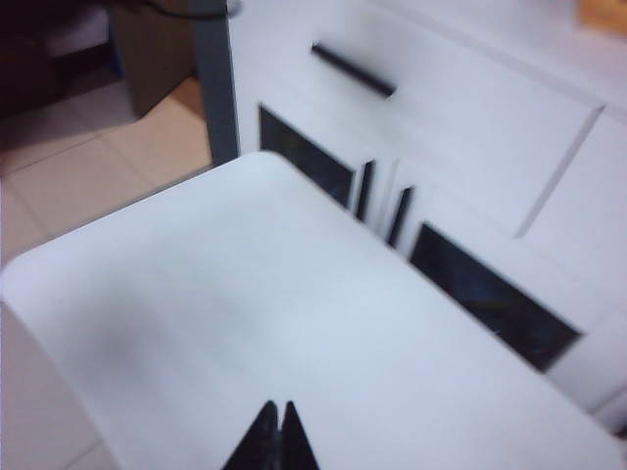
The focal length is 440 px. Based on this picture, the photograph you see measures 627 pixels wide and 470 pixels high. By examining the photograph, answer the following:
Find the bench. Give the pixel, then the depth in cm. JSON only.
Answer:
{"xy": [293, 322], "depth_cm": 58.9}

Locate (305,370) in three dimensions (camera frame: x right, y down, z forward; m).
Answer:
(-0.017, 0.168, 0.546)

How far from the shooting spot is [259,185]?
2.480 ft

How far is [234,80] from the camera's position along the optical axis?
34.33 inches

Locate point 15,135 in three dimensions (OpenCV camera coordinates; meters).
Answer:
(-1.313, -0.423, 1.929)

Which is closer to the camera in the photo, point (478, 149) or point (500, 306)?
point (478, 149)

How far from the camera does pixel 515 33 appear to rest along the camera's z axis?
0.450 m

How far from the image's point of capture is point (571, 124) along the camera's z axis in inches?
17.20

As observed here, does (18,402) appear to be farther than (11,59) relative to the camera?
No

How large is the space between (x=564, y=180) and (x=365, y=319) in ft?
0.952

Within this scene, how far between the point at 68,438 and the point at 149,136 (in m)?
1.295

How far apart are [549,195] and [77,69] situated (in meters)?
2.444

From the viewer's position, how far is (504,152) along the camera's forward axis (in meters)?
0.508

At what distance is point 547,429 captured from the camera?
524mm

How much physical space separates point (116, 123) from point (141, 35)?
404mm

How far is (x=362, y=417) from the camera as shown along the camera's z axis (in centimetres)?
51.5

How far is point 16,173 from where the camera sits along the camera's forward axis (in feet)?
5.825

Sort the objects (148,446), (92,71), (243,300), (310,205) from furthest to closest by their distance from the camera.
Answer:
(92,71) > (310,205) > (243,300) > (148,446)

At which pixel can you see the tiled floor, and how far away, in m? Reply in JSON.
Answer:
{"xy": [88, 166], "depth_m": 1.837}
